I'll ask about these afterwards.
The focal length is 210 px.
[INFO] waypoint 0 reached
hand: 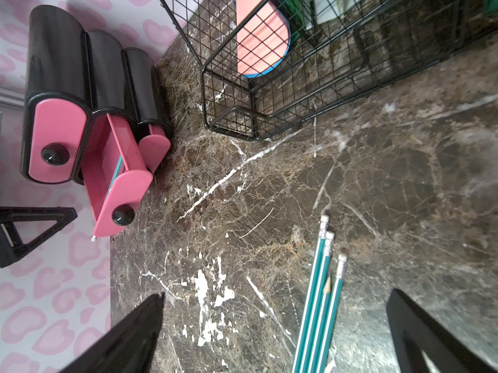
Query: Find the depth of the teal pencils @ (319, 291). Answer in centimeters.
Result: Roughly 18.6 cm
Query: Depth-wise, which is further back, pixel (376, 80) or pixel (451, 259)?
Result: Pixel (376, 80)
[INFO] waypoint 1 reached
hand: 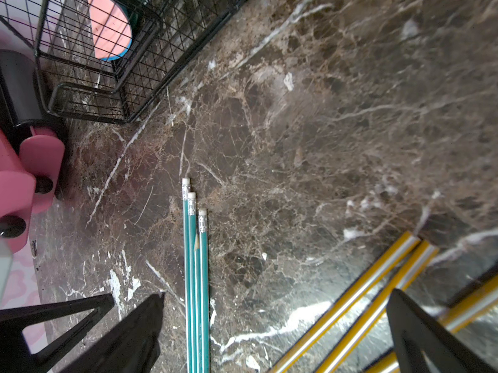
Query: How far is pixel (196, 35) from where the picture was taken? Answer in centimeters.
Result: Roughly 19.1 cm
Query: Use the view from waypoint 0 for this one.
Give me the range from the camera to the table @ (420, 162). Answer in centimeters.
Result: Roughly 14.3 cm
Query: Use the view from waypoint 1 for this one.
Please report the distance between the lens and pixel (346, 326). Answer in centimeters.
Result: Roughly 13.0 cm
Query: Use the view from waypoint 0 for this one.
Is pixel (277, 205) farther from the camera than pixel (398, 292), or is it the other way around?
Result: Pixel (277, 205)
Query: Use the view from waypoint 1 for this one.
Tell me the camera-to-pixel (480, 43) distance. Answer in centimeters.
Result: Roughly 8.7 cm
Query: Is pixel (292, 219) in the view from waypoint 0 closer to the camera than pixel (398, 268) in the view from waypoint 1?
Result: No
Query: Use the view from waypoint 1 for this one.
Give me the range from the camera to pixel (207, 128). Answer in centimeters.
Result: Roughly 19.1 cm
